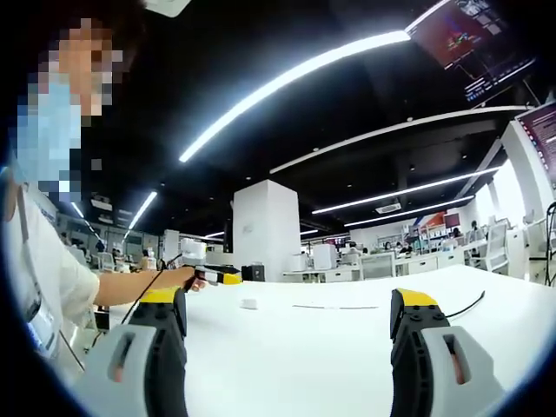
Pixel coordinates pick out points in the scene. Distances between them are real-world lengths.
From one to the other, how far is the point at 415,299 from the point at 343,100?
106.09 inches

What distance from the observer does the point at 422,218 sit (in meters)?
5.325

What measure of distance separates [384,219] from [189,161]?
228.23 inches

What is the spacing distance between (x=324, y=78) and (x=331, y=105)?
47.2cm

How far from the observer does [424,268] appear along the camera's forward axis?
5.642 ft

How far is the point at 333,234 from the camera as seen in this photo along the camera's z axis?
5.532 meters

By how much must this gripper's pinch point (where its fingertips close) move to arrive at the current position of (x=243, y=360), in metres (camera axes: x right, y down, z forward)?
(-0.079, 0.173, 0.079)

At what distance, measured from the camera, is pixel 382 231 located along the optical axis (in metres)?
5.558

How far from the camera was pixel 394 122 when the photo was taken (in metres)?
2.377

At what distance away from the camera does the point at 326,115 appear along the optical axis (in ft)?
7.874

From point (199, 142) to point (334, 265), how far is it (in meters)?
2.793

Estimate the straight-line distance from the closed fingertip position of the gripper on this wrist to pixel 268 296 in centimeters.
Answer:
77.0

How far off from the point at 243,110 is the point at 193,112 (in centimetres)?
86.9

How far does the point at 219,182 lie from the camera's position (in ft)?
12.624

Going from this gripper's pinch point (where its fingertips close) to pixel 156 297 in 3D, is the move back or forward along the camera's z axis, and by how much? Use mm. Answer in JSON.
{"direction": "back", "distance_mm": 56}

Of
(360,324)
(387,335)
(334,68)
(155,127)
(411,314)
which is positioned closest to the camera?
(411,314)

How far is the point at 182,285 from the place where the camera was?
0.421 meters

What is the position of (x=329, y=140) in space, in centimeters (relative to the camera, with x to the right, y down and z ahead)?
(71.3, -123.6, 291.8)

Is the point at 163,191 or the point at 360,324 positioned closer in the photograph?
the point at 360,324

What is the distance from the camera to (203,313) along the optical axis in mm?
463

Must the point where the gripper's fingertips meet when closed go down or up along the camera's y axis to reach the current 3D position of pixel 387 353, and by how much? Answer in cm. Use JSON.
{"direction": "down", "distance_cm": 15.3}

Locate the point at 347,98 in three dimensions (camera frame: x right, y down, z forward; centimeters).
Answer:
(82.7, -157.3, 208.4)

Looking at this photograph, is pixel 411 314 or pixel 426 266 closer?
pixel 411 314

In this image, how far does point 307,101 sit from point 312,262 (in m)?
2.526

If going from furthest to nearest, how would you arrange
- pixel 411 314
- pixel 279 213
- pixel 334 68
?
pixel 279 213 > pixel 334 68 > pixel 411 314

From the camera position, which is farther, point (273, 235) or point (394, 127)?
point (273, 235)

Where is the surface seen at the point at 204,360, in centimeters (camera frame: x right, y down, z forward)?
(-12.8, 22.6, 19.0)
